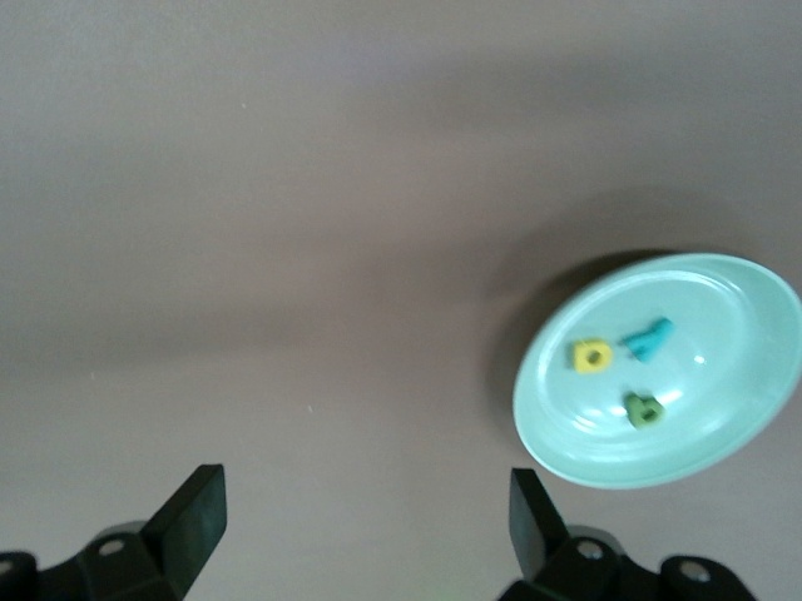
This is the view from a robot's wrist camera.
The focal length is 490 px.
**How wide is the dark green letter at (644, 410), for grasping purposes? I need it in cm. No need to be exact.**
~2 cm

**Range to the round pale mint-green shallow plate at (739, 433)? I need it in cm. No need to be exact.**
~36 cm

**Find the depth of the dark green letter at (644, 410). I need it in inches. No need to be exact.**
~14 in

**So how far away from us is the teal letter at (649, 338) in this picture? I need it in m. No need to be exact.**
~0.32 m

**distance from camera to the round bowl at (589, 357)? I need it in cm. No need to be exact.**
~33 cm

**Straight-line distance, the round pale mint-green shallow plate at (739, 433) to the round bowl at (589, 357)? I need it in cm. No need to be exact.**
~14 cm

